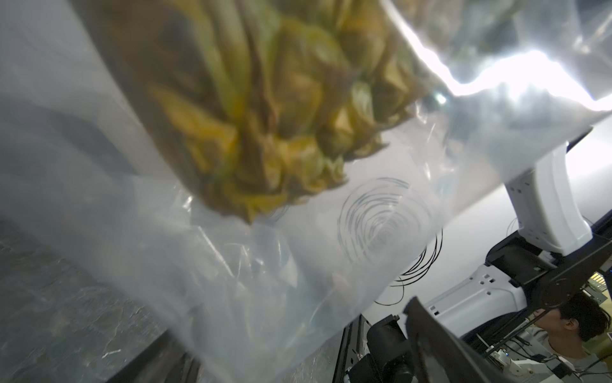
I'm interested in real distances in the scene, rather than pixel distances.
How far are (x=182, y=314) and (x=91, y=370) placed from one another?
93mm

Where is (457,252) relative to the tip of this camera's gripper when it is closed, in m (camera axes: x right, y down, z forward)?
(0.469, 0.117, 0.557)

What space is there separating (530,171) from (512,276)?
16.9 centimetres

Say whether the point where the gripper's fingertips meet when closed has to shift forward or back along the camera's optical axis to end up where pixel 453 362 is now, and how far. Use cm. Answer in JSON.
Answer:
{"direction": "back", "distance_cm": 3.0}

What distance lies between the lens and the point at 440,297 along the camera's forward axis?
1.269 ft

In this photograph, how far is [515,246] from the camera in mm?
372

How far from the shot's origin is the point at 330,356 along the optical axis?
44.7 centimetres

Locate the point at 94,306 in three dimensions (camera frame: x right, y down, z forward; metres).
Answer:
(-0.230, 0.116, 0.234)

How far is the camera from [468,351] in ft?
0.215

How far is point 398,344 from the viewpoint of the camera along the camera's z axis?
14.26 inches

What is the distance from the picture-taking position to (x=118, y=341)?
0.743 ft

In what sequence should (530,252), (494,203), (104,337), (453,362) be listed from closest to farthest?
1. (453,362)
2. (104,337)
3. (530,252)
4. (494,203)

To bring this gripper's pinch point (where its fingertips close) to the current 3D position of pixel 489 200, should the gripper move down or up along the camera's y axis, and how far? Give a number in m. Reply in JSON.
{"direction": "up", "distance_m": 0.031}

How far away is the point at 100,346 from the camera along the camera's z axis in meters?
0.214

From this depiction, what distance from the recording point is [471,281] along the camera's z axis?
375 mm

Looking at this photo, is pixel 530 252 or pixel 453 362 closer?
pixel 453 362

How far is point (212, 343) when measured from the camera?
0.248 meters

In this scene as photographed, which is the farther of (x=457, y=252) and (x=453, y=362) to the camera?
(x=457, y=252)

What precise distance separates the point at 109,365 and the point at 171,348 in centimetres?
22.8

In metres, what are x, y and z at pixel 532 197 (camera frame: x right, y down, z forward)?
(0.320, 0.005, 0.298)

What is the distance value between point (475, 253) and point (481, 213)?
4.61 inches

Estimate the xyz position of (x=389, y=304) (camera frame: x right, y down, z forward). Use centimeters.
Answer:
(28.1, 33.7, 69.7)

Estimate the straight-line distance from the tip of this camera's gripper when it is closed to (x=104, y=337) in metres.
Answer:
0.259

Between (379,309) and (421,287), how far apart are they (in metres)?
0.151

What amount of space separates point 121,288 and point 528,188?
21.73 inches

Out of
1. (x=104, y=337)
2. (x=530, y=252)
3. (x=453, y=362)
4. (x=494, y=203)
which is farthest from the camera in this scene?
(x=494, y=203)

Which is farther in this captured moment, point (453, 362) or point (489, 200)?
point (489, 200)
